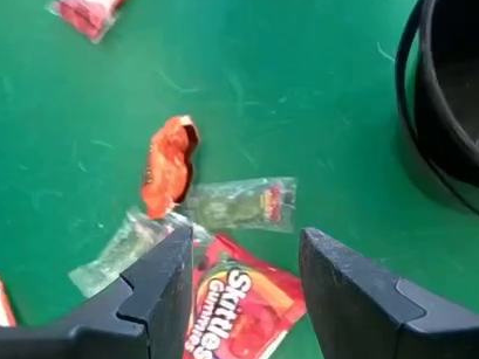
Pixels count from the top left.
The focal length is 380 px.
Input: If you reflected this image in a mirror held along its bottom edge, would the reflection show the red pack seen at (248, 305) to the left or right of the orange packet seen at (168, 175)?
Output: Right.
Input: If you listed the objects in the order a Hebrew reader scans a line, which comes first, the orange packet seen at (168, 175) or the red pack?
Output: The red pack.
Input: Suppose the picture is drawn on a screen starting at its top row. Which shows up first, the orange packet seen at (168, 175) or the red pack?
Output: The orange packet.
